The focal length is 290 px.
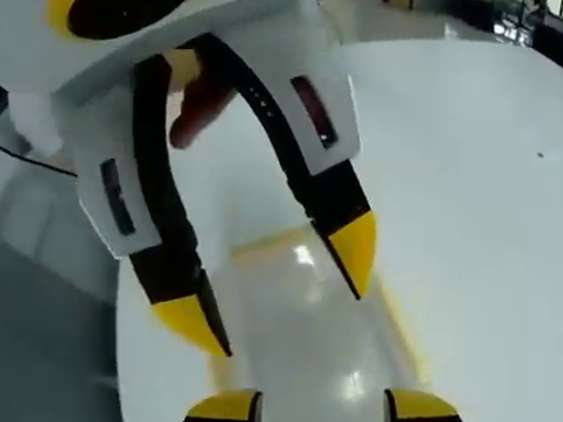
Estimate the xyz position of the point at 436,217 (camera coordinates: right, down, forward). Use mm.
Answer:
(156, 3, 263)

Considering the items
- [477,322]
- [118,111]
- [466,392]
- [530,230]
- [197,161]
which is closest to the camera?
[118,111]

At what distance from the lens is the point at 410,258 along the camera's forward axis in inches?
9.52

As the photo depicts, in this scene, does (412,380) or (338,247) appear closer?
(338,247)

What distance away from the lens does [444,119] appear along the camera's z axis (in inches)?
14.43

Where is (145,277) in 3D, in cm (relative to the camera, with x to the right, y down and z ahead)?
(-5.2, 2.3, 10.0)

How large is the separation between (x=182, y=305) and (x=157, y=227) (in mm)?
33

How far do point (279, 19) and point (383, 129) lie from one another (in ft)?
1.089

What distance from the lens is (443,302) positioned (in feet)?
0.684

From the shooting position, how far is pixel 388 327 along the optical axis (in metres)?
0.208

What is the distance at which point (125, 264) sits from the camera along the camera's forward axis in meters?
0.318

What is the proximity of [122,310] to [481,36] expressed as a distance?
14.968ft

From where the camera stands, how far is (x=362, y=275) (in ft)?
0.384

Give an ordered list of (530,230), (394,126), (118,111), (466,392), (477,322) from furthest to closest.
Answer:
(394,126) → (530,230) → (477,322) → (466,392) → (118,111)

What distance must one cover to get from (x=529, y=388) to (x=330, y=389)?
0.174 m

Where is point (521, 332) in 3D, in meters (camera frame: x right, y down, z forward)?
(0.206, 0.099, 0.169)

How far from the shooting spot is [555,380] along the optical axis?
0.129 metres

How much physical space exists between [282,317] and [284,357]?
3.5 cm

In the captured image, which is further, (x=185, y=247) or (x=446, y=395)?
(x=446, y=395)

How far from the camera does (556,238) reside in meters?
0.211

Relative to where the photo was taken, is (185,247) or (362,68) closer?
(185,247)

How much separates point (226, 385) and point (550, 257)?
344 mm

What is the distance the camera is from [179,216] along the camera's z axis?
10.4 cm
